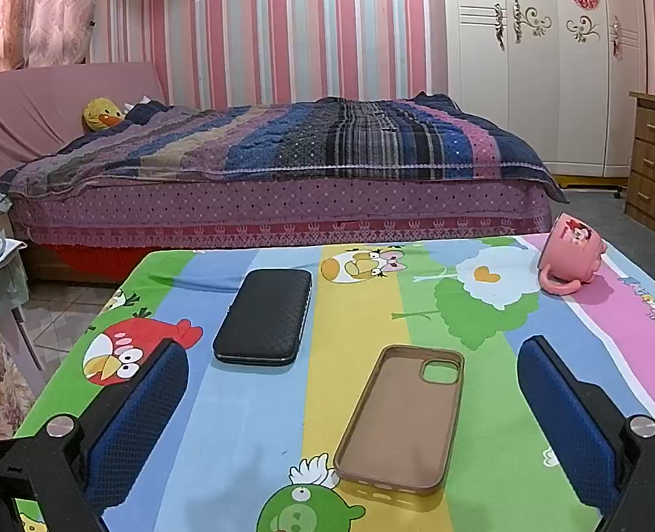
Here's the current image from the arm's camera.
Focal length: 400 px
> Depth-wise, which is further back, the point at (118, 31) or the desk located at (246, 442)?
the point at (118, 31)
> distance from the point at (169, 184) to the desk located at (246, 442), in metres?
about 1.11 meters
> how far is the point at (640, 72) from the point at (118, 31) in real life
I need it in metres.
about 3.90 meters
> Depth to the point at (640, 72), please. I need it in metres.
about 2.00 meters
